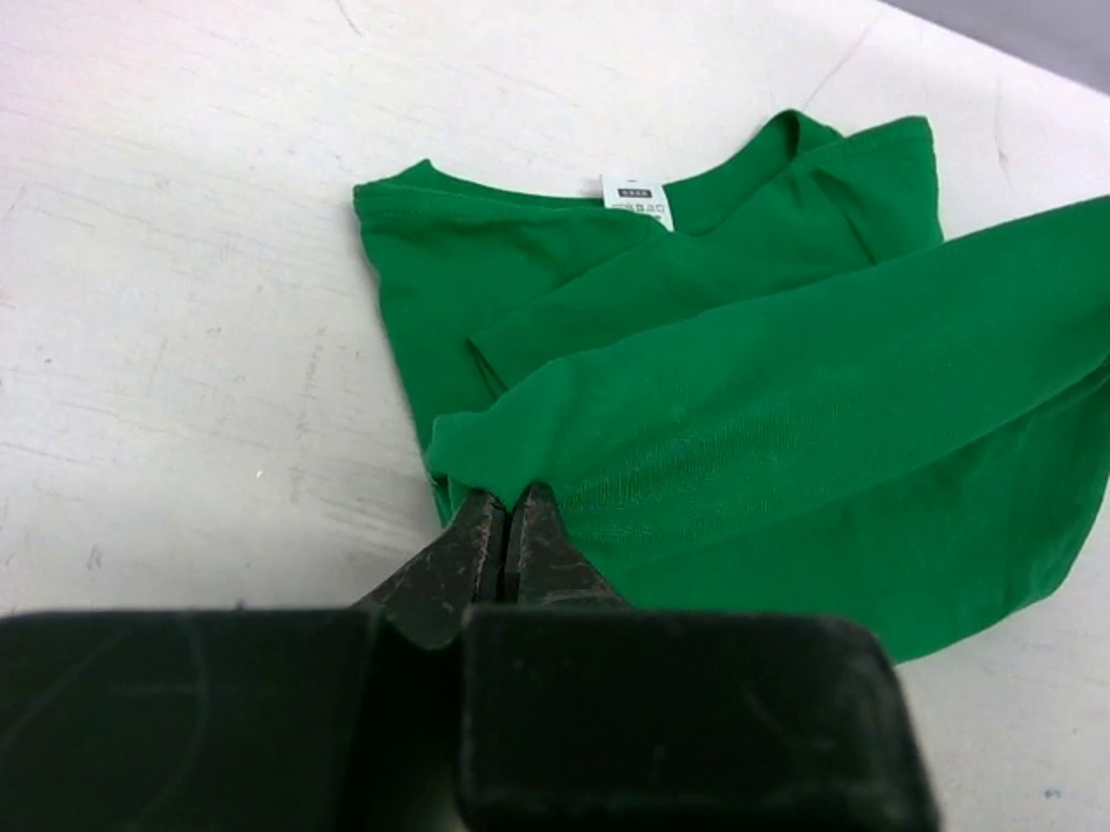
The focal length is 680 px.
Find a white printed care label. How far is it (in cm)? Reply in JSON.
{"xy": [626, 195], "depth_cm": 28.3}
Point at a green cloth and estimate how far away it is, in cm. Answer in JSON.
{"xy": [795, 403], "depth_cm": 15.8}
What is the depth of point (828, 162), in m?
0.297
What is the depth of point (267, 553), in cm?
22.7
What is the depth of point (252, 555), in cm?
22.6
